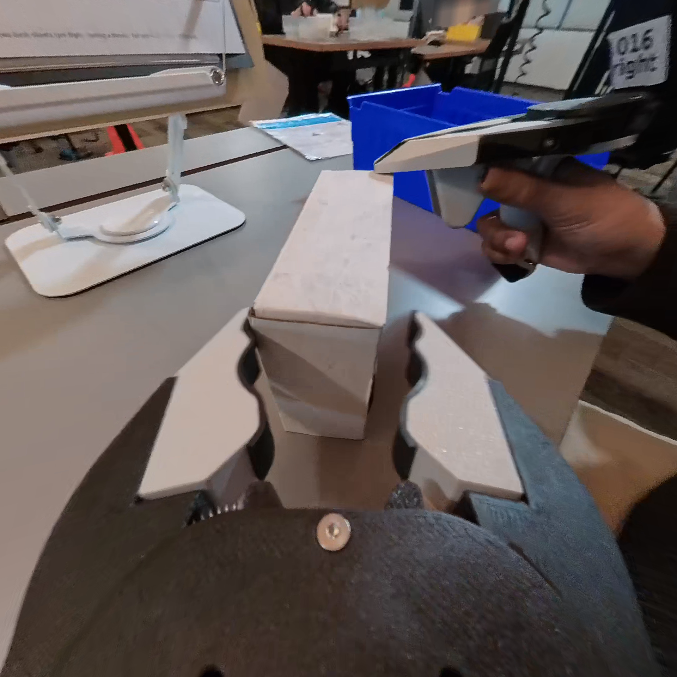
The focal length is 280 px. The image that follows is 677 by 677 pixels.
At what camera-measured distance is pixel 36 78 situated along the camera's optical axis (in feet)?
0.606

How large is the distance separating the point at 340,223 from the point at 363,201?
29 mm

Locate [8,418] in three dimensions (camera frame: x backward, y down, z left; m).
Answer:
(-0.186, 0.052, 0.216)

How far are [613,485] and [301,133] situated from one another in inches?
29.62

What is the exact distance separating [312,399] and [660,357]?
1.675 metres

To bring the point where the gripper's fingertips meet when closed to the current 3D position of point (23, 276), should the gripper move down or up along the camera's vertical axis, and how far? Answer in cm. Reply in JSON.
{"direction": "up", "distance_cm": 4.7}

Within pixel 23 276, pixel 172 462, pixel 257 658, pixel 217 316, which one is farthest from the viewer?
pixel 23 276

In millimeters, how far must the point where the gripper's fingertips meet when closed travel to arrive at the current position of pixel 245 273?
179

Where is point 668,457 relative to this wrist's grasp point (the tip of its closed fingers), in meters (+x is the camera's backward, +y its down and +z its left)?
(-0.106, 0.123, -0.301)

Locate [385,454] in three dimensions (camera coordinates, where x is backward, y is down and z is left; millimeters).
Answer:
(-178, 73, -30)

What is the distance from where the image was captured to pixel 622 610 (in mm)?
45

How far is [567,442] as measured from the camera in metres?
0.266

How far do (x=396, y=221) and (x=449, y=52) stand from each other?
3239 millimetres

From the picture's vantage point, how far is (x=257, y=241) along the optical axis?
0.336 meters

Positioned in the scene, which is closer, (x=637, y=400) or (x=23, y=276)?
(x=23, y=276)

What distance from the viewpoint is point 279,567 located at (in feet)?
0.150

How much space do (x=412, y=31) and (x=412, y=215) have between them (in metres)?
4.142

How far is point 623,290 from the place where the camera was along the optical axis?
0.216m

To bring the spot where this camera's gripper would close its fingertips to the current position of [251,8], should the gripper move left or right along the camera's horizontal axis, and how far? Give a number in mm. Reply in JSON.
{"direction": "left", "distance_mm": 83}

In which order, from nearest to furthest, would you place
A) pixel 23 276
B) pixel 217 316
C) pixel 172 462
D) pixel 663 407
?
pixel 172 462 < pixel 217 316 < pixel 23 276 < pixel 663 407

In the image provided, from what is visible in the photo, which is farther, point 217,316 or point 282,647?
point 217,316

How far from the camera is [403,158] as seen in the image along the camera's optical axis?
0.610 ft

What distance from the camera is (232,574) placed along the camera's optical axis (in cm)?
4.5

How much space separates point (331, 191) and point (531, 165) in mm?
132

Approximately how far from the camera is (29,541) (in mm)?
144

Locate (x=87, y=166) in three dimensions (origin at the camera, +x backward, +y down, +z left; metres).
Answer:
(-0.468, -0.283, 0.414)

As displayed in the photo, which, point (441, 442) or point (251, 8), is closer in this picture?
point (441, 442)
